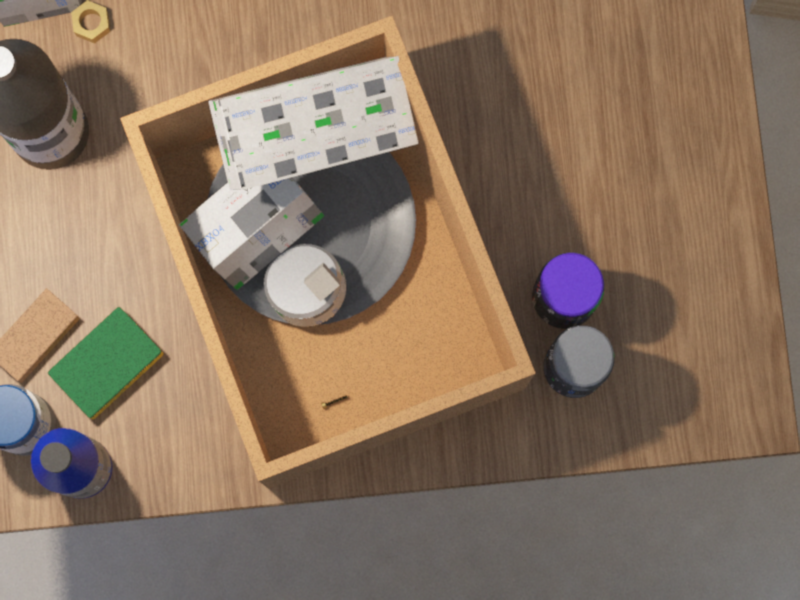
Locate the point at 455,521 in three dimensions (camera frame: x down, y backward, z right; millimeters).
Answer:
(311, -2969, 78)

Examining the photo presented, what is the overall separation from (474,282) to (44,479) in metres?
0.50

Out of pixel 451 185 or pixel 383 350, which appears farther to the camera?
pixel 383 350

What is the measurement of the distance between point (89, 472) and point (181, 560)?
0.82 m

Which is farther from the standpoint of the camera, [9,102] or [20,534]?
[20,534]

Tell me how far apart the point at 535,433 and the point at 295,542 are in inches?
29.51

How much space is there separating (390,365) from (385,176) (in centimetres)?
20.8

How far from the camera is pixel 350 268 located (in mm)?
2320

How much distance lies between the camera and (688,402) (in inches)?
90.87

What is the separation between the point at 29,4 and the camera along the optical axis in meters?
2.30

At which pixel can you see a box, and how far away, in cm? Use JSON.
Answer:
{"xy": [35, 335], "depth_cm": 229.1}

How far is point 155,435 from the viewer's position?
7.549 feet

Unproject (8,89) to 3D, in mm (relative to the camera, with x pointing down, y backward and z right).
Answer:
(-206, -2069, -383)

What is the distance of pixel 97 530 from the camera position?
9.728ft

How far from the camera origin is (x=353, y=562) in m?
2.96

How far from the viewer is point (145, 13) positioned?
2.37 m

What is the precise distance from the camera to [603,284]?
2243 mm

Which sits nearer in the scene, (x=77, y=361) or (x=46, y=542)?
(x=77, y=361)
